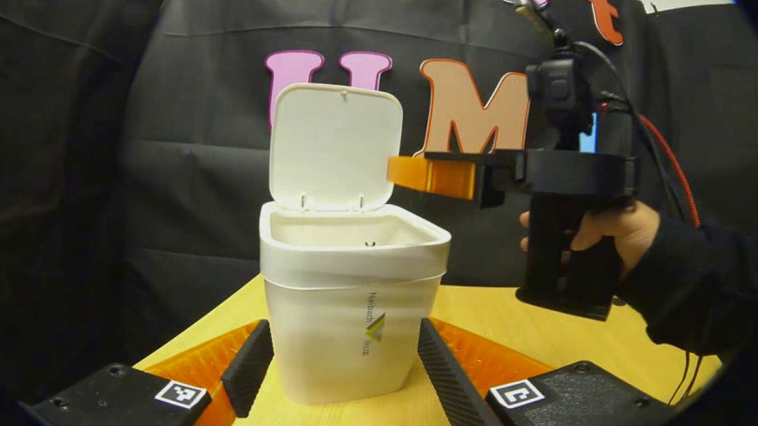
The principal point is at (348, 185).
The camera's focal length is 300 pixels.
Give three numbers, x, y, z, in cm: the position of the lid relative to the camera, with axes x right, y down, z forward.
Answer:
(-1.5, -9.6, 40.3)
